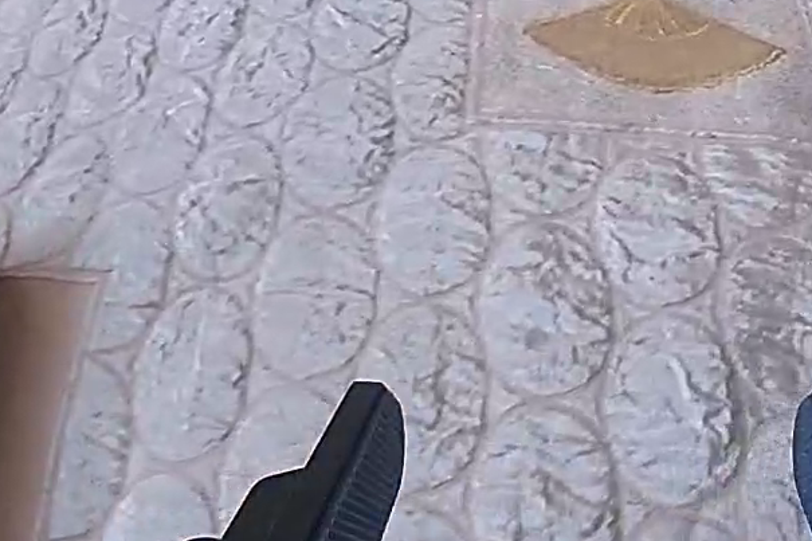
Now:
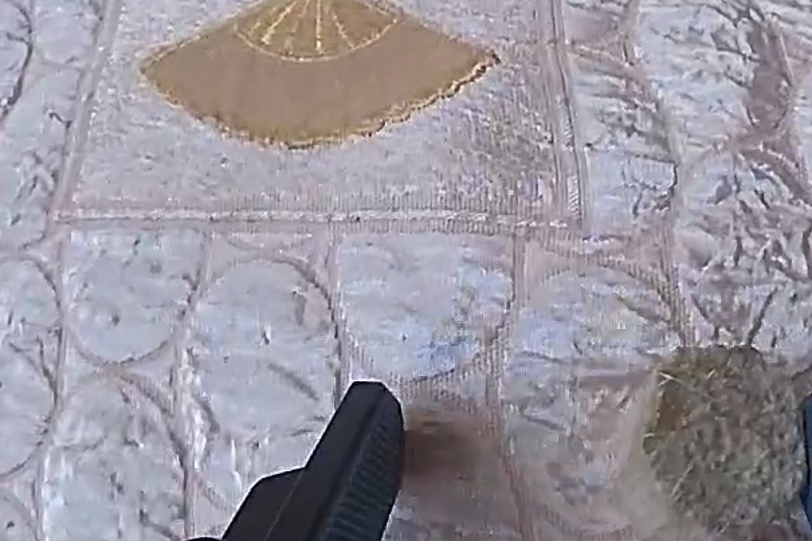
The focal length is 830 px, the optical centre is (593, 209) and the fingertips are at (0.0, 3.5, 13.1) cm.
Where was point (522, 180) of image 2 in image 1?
out of view
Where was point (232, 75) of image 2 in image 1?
[601, 42]
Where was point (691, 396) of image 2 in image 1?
out of view
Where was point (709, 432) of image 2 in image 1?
out of view
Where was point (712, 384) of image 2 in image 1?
out of view
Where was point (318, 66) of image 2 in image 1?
[665, 43]
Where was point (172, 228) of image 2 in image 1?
[576, 133]
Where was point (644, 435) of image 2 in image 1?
out of view
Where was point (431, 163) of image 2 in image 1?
[757, 106]
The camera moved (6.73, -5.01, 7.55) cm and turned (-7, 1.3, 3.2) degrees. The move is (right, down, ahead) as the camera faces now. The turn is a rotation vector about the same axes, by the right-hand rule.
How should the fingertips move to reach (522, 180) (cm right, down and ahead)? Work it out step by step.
Match in image 1: out of view, so can't triangulate
Estimated depth ≈ 14.9 cm
Right of the camera = (x - centre x) * depth / focal length = (522 - 593) * 14.9 / 830 = -1.3 cm
Down from the camera = (y - centre y) * depth / focal length = (180 - 209) * 14.9 / 830 = -0.5 cm
From the fingertips = (right, down, depth) - fingertips = (-1.3, -0.5, 14.9) - (0.0, 3.5, 13.1) = (-1.3, -4.0, 1.8) cm
Between the fingers? no
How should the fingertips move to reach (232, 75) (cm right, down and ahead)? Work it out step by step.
Match in image 1: (601, 42)
Lens distortion: too large to triangulate
Estimated depth ≈ 15.7 cm
Right of the camera ≈ -7.4 cm
Down from the camera ≈ -2.7 cm
From the fingertips = (right, down, depth) - fingertips = (-7.4, -2.7, 15.7) - (0.0, 3.5, 13.1) = (-7.4, -6.2, 2.6) cm
Between the fingers? no
